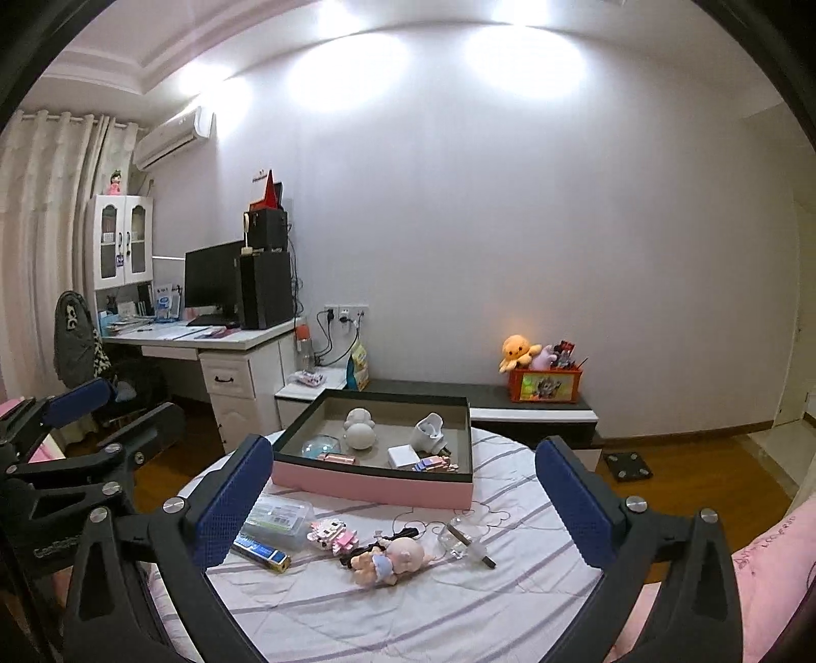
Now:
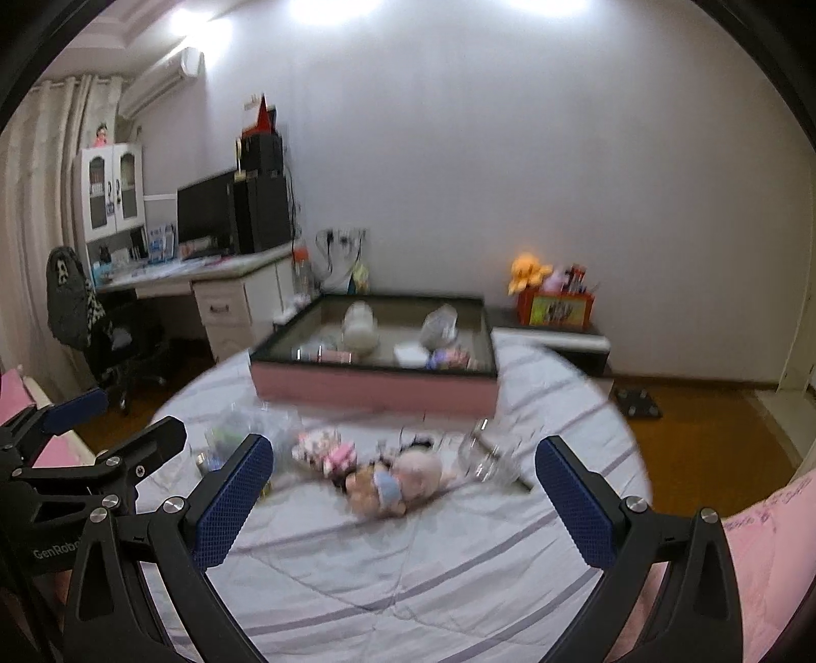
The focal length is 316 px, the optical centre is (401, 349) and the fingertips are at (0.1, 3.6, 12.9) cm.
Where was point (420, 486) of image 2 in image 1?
[407, 565]
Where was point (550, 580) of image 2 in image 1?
[504, 631]
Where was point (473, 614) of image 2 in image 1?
[443, 654]
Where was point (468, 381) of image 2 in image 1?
[449, 480]
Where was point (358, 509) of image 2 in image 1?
[360, 581]
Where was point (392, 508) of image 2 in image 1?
[386, 580]
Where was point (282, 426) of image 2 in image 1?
[299, 514]
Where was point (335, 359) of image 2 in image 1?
[339, 461]
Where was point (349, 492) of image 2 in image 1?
[353, 568]
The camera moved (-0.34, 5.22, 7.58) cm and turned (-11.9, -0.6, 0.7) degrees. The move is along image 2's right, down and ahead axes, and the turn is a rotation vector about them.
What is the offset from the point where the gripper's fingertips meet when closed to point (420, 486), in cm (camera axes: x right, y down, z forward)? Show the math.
Same point in image 1: (407, 565)
Lens distortion: too large to triangulate
Depth by eye ≈ 21.3 cm
Right of the camera ≈ 1.4 cm
Down from the camera ≈ 9.9 cm
From the fingertips = (right, down, depth) − fingertips = (1.4, 9.9, 21.3) − (0.1, 3.6, 12.9) = (1.3, 6.3, 8.4) cm
Is that point where the fingertips would close? no
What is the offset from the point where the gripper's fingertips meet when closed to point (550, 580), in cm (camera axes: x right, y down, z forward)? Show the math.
Same point in image 1: (504, 631)
Lens distortion: large, but it has little effect on this depth
Corrected for the turn = (504, 631) rotated by (11.9, 0.6, -0.7) degrees = (496, 530)
Parallax in x = 496 − 550 = -54 px
Pixels from centre = 496 − 401 = 95 px
Depth = (focal length × move right − pixels from centre × move ahead) / parallax = (316 × (-0.34) − 95 × 7.58) / (-54) = (-107.44 − 720.1) / (-54) = -827.54 / (-54) = 15.3 cm
Right of the camera ≈ 10.1 cm
Down from the camera ≈ 15.7 cm
From the fingertips = (right, down, depth) − fingertips = (10.1, 15.7, 15.3) − (0.1, 3.6, 12.9) = (10.0, 12.1, 2.4) cm
Is that point where the fingertips would close? no
